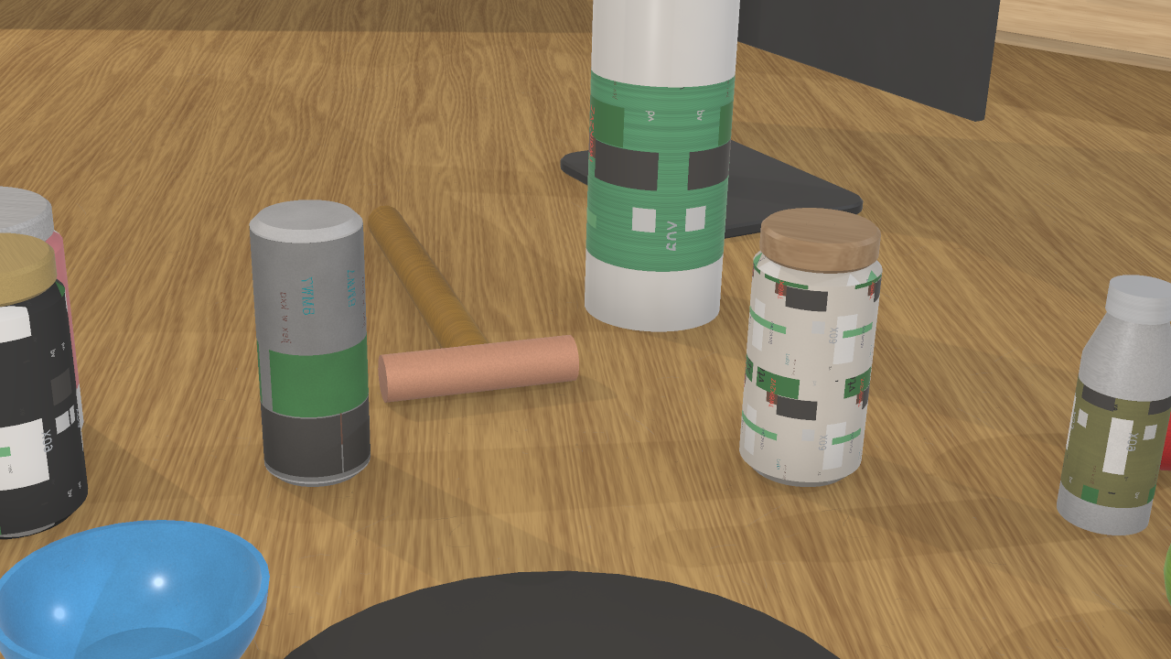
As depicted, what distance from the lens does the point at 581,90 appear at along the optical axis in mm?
1510

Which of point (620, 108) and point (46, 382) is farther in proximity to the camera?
point (620, 108)

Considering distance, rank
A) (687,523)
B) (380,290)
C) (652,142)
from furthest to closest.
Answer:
(380,290), (652,142), (687,523)

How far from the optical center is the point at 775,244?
28.03 inches

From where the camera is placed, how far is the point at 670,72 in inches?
34.25

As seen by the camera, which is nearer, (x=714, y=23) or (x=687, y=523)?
(x=687, y=523)

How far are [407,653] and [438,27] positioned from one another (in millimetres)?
1288

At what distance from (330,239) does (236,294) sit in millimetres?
304

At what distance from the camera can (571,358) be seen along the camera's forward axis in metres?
0.85

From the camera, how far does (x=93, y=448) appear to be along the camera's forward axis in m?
0.77

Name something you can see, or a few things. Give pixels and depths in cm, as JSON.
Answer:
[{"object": "bottle", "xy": [1120, 411], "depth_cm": 69.2}, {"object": "hammer", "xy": [456, 333], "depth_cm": 86.1}]

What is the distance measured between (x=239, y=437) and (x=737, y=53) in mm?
1039

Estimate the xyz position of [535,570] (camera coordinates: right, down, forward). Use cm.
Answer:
(-2.2, 10.9, 67.3)

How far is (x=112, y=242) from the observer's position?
1.06 m

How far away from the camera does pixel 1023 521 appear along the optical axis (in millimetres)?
726

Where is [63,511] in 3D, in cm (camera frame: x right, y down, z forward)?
(-24.1, 8.4, 69.2)

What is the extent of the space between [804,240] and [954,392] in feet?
0.68

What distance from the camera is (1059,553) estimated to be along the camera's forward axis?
69.9 cm
